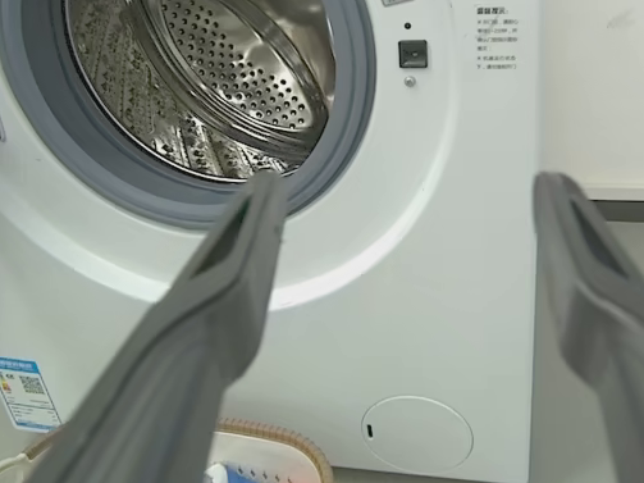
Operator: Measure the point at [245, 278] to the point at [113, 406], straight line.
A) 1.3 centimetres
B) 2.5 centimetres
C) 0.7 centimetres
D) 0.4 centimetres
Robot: B) 2.5 centimetres
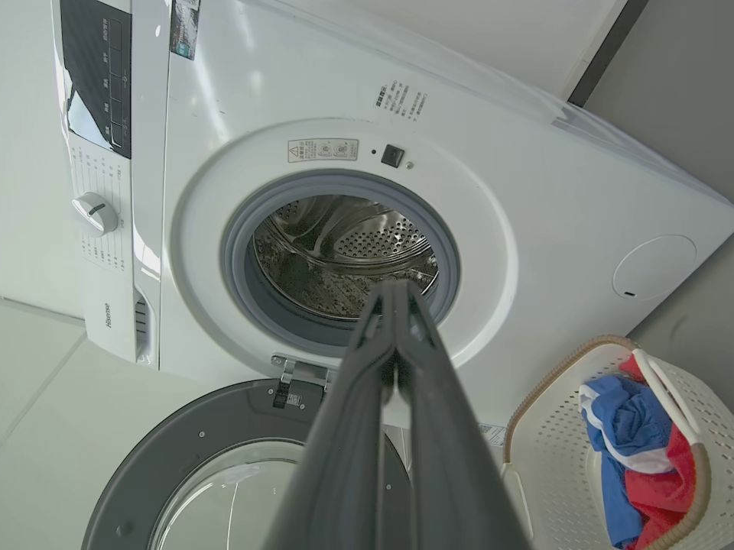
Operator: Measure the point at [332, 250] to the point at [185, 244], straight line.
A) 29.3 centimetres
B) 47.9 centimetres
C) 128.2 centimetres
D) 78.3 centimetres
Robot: B) 47.9 centimetres
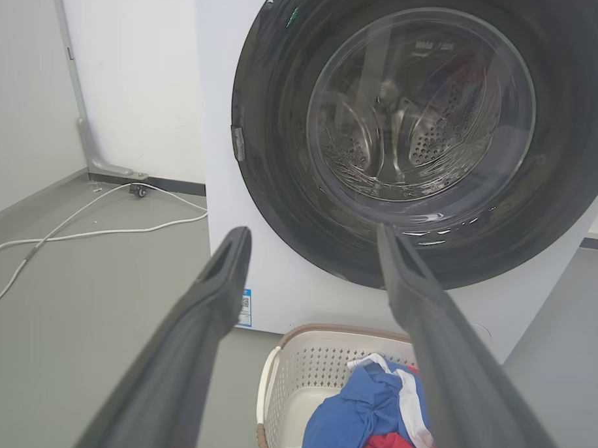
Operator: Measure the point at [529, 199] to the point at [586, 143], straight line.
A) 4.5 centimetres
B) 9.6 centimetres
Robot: B) 9.6 centimetres
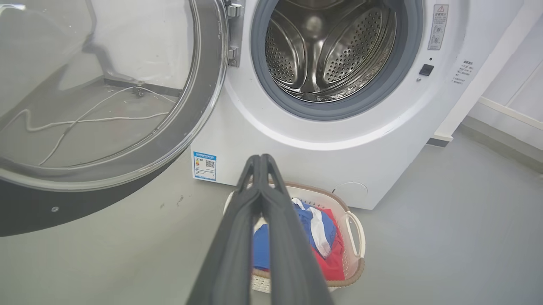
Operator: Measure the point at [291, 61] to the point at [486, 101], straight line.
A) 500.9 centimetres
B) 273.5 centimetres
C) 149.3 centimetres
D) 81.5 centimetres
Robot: C) 149.3 centimetres
